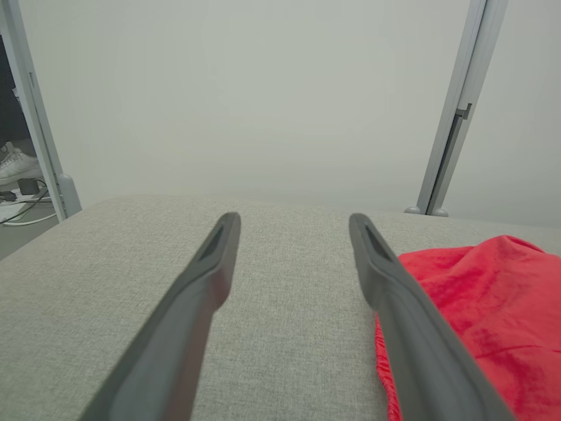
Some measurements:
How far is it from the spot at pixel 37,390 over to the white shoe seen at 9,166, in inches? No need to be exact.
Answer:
about 64 in
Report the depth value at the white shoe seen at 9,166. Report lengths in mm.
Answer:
about 1365 mm
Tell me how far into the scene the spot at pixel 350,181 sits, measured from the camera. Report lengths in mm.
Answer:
about 735 mm
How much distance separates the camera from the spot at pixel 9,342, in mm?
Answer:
about 238 mm
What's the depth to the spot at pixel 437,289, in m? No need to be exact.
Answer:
about 0.23 m
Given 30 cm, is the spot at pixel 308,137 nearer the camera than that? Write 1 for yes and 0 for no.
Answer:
0
